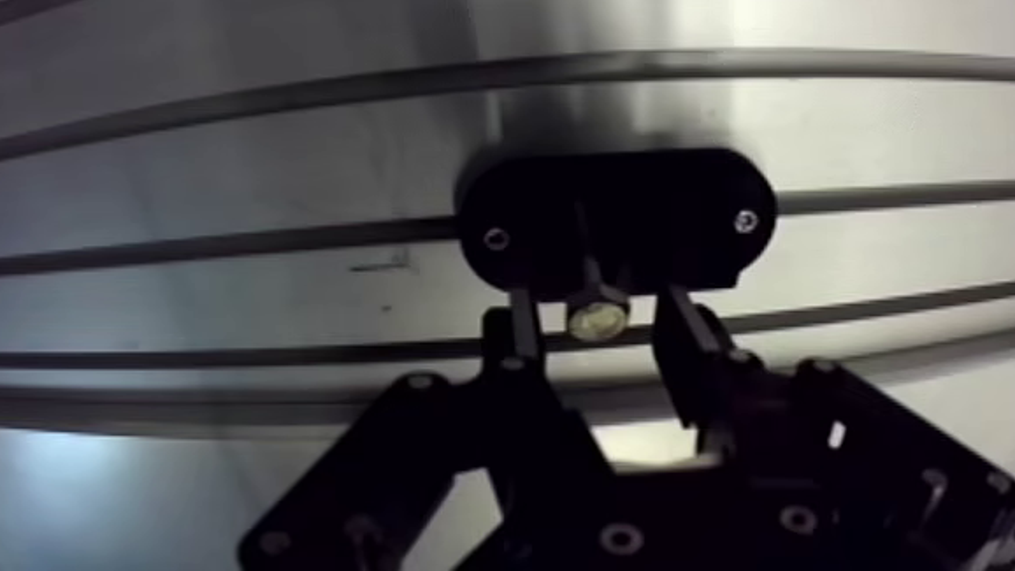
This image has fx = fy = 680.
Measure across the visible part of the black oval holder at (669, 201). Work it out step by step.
Real size ≈ 10.4 cm
Edge pixels: (459, 234), (776, 215)
Apparent size = √((776 − 459)² + (234 − 215)²) = 318 px
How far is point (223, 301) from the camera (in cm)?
23.7
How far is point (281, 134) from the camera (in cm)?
20.6
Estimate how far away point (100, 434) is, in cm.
26.0
